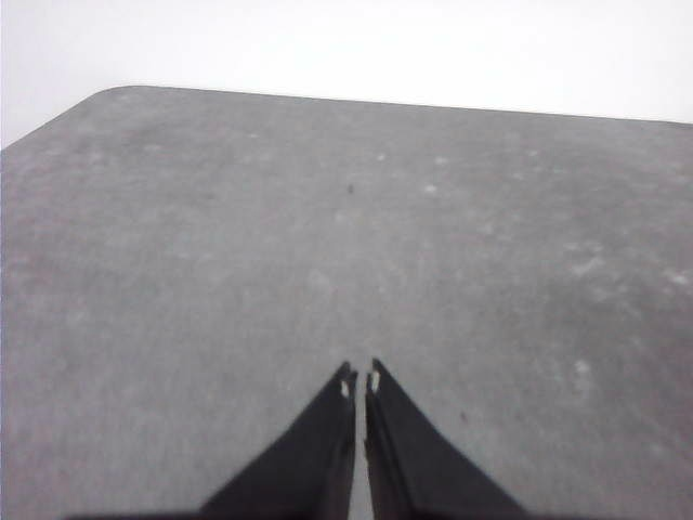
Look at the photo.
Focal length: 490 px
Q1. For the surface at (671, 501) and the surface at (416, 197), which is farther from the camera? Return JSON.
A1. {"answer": "surface at (416, 197)"}

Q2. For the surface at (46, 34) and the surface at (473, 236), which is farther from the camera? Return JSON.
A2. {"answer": "surface at (46, 34)"}

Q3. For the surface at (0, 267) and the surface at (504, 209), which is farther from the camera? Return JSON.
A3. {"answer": "surface at (504, 209)"}

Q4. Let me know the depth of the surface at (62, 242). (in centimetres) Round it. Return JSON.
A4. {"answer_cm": 36}

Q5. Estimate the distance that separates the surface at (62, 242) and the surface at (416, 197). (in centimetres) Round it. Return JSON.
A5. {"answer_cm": 29}

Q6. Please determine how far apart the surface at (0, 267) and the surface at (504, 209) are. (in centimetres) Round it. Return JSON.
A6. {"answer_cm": 39}

